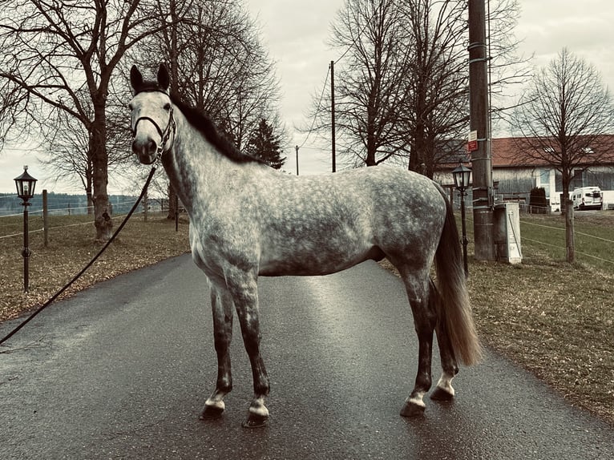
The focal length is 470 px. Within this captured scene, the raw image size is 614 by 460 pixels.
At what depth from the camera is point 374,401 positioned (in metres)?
3.59

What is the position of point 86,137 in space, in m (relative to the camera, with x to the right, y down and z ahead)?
(-16.84, -7.09, 36.00)

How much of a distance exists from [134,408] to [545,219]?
29561 millimetres

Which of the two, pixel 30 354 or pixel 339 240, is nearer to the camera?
pixel 339 240

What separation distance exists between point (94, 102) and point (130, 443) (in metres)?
15.3

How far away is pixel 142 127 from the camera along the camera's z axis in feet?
9.91

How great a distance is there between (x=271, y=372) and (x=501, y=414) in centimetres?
196

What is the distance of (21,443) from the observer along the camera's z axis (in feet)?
9.87

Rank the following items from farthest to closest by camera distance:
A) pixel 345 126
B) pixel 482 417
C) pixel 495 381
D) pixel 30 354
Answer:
pixel 345 126
pixel 30 354
pixel 495 381
pixel 482 417

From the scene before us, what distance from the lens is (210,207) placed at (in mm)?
3424

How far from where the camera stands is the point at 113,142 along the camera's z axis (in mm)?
18000

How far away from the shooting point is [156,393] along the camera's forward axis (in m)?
3.83

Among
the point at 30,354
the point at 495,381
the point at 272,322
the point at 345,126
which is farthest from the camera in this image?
the point at 345,126

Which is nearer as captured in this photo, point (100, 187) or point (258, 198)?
point (258, 198)

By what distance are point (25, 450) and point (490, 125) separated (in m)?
10.3

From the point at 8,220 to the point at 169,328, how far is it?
79.9 ft

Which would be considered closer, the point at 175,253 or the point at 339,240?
the point at 339,240

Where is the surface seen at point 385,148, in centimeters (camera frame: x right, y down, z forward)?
(381, -393, 2272)

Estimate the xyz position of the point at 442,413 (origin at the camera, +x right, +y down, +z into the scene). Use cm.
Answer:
(98, 133, 340)

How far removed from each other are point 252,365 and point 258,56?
15.6m

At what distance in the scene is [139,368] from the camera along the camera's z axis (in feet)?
14.6

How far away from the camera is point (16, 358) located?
4.87 metres

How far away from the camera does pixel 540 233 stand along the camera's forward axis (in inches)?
804
